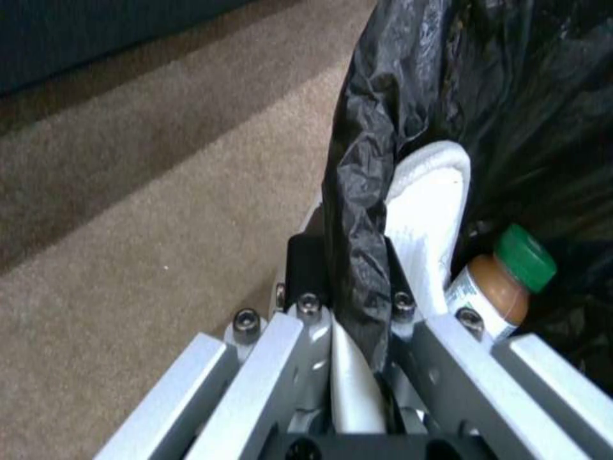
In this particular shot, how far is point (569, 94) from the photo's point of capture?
0.514 ft

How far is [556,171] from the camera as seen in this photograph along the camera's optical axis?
179 millimetres

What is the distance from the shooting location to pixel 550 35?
14.7 cm

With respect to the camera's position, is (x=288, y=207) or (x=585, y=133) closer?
(x=585, y=133)

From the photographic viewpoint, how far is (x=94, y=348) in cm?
33.1

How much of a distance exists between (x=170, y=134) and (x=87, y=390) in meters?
0.256

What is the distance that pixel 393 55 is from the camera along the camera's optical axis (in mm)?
121

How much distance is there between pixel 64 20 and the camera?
207 mm

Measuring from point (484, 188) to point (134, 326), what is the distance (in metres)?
0.357

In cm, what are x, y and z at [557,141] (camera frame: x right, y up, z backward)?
(13.9, 3.6, -17.0)

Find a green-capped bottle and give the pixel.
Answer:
(504,282)

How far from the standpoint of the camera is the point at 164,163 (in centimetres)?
42.1

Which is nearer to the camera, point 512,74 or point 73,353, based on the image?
point 512,74

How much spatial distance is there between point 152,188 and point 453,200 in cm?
37.1

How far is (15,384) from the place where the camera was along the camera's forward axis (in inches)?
11.91

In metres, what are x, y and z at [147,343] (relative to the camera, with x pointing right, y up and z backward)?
(-0.178, -0.096, -0.348)

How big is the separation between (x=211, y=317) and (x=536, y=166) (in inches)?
13.24
